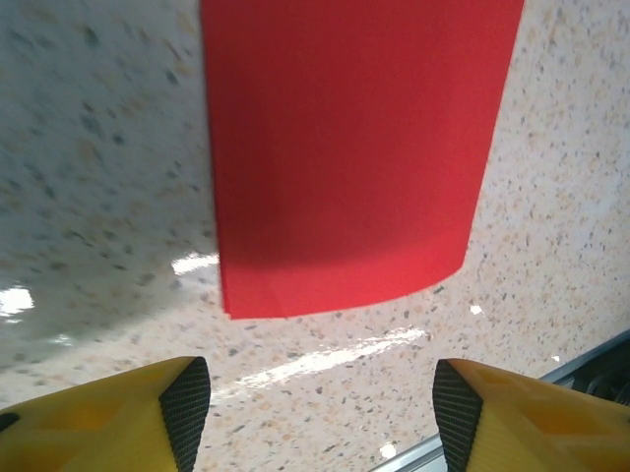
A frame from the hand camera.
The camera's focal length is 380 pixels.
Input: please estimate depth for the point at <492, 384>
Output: 7.4 centimetres
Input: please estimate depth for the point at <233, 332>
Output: 12.4 centimetres
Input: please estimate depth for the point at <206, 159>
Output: 10.0 centimetres
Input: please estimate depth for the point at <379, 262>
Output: 14.1 centimetres
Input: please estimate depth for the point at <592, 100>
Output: 16.3 centimetres
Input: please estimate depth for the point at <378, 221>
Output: 13.3 centimetres
